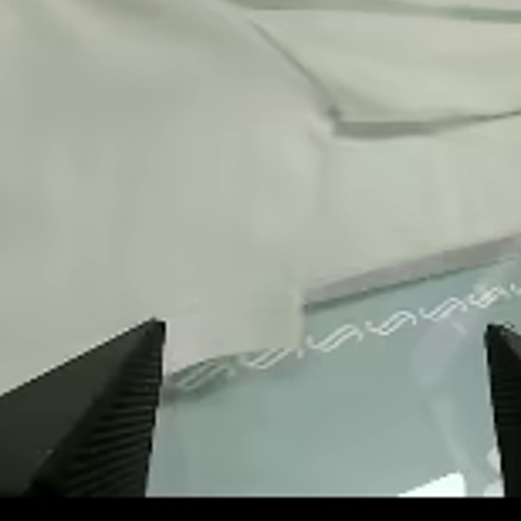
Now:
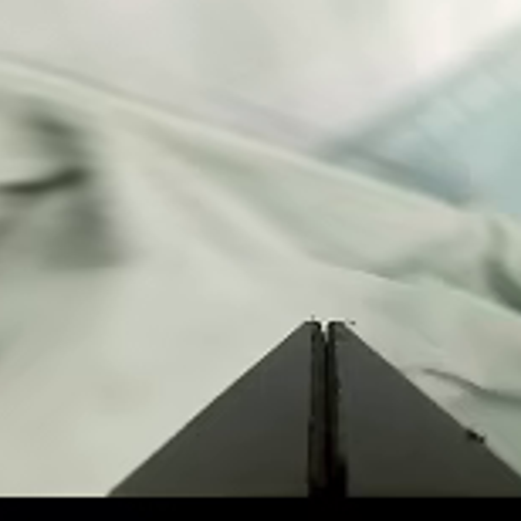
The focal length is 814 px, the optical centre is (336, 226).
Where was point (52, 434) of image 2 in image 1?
[366, 402]
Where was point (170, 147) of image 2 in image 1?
[487, 192]
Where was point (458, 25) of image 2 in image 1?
out of view
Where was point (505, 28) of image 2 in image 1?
out of view
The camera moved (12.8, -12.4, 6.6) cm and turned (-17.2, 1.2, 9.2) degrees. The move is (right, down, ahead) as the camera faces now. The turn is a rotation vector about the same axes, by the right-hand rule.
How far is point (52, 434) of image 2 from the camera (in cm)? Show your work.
Same point in image 1: (366, 402)
Lens distortion: small
Corrected for the turn = (366, 402) rotated by (17.2, -1.2, -9.2) degrees = (356, 150)
Parallax in x = 356 − 52 = 304 px
Pixels from centre = 356 − 336 = 20 px
Depth = (focal length × move right − pixels from centre × move ahead) ÷ parallax = (814 × 12.8 − 20 × 6.6) ÷ 304 = (10419.2 − 132) ÷ 304 = 10287.2 ÷ 304 = 33.8 cm
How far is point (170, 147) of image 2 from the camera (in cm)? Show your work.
Same point in image 1: (487, 192)
Lens distortion: small
Corrected for the turn = (487, 192) rotated by (17.2, -1.2, -9.2) degrees = (450, -87)
Parallax in x = 450 − 170 = 280 px
Pixels from centre = 450 − 336 = 114 px
Depth = (focal length × move right − pixels from centre × move ahead) ÷ parallax = (814 × 12.8 − 114 × 6.6) ÷ 280 = (10419.2 − 752.4) ÷ 280 = 9666.8 ÷ 280 = 34.5 cm
